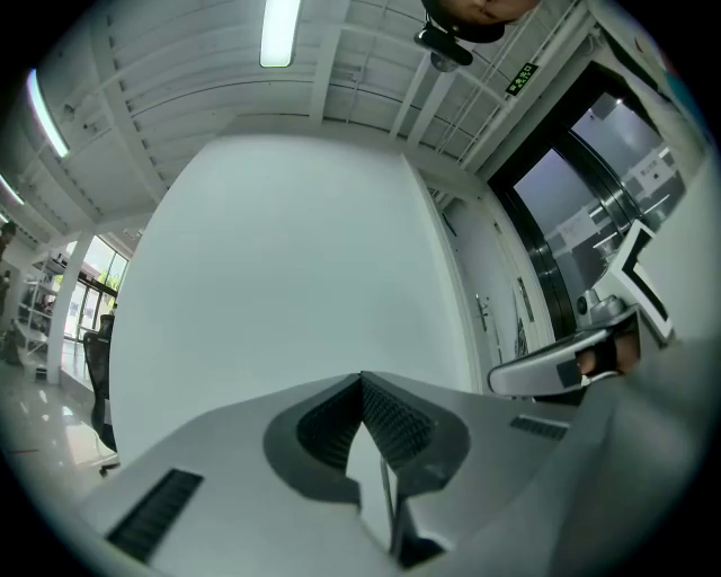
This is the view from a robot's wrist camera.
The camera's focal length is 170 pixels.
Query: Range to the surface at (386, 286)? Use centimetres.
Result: It's 64.3 centimetres away.
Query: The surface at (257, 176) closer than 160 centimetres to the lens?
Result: Yes.
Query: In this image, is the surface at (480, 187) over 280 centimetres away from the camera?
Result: No.
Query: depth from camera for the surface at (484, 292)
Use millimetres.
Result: It's 1632 millimetres away.
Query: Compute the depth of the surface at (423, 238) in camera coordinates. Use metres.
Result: I'd say 0.808 metres.
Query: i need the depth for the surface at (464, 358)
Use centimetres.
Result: I'd say 61.7 centimetres.
